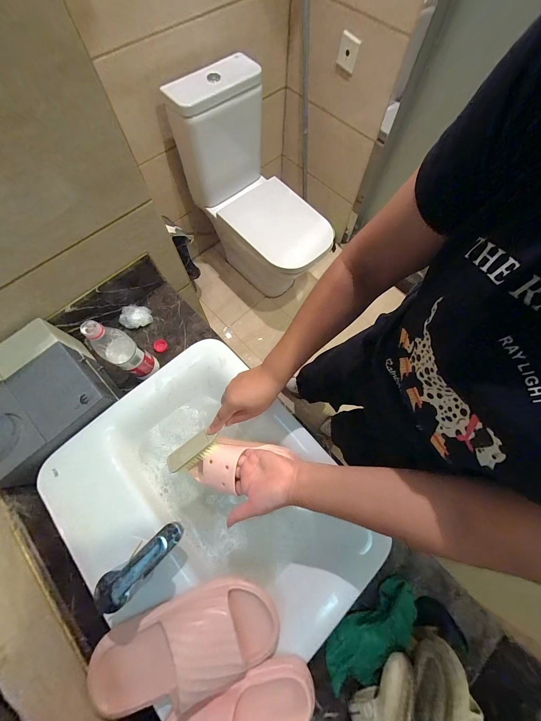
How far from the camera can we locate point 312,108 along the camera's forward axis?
1.136 meters

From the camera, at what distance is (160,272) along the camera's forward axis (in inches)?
29.20

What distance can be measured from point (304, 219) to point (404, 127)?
0.534 metres

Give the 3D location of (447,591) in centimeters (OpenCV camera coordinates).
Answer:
(33.4, 43.6, 49.2)

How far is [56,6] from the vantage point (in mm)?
318

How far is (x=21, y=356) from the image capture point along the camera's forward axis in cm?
52.9

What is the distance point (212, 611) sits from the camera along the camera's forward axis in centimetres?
37.6

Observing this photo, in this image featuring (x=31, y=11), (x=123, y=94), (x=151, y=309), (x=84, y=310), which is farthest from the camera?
(x=123, y=94)

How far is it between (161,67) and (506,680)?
1674 millimetres

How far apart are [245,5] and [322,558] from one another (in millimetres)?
1708

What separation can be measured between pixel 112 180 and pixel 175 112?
2.045ft

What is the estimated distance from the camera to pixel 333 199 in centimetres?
148.3

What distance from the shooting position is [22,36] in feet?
1.045

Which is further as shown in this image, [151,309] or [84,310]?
[151,309]

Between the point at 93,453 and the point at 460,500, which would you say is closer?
the point at 460,500

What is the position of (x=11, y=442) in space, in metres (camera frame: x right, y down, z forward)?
(-0.468, 0.149, 0.471)

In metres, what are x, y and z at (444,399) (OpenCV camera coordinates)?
(0.173, 0.039, 0.259)

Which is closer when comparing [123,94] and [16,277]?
[16,277]

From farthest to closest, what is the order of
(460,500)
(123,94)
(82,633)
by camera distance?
(123,94) → (82,633) → (460,500)

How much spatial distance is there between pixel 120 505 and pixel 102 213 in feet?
1.853

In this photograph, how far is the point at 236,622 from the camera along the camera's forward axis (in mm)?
390

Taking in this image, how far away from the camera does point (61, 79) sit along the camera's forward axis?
371 mm

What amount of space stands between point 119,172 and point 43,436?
51.3cm
